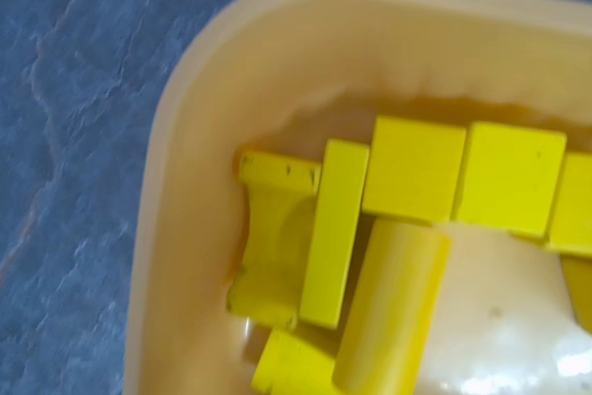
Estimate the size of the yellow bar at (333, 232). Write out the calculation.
Actual span ≈ 6.2 cm
Edge pixels: (318, 325), (349, 141)
Span in the image = √((349 − 318)² + (325 − 141)²) = 187 px
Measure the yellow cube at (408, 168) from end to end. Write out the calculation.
Actual span ≈ 2.9 cm
Edge pixels: (369, 163), (458, 176)
Span in the image = √((458 − 369)² + (176 − 163)²) = 90 px
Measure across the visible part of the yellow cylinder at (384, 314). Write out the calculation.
Actual span ≈ 2.8 cm
Edge pixels: (351, 306), (429, 326)
Span in the image = √((429 − 351)² + (326 − 306)²) = 81 px
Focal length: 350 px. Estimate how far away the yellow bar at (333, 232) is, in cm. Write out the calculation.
Distance = focal length × actual span / span in the image = 350 × 6.2 / 187 = 11.6 cm
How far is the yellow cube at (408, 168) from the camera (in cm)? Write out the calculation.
Distance = focal length × actual span / span in the image = 350 × 2.9 / 90 = 11.3 cm
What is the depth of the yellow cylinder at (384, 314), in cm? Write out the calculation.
Distance = focal length × actual span / span in the image = 350 × 2.8 / 81 = 12.1 cm
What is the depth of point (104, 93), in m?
0.164
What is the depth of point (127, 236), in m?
0.174
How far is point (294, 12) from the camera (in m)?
0.086
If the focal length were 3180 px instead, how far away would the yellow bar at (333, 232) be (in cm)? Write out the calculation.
Distance = focal length × actual span / span in the image = 3180 × 6.2 / 187 = 105.4 cm
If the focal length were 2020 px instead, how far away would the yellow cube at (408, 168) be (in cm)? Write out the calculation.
Distance = focal length × actual span / span in the image = 2020 × 2.9 / 90 = 65.1 cm
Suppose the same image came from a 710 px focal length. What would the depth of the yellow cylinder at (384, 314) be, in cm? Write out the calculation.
Distance = focal length × actual span / span in the image = 710 × 2.8 / 81 = 24.5 cm
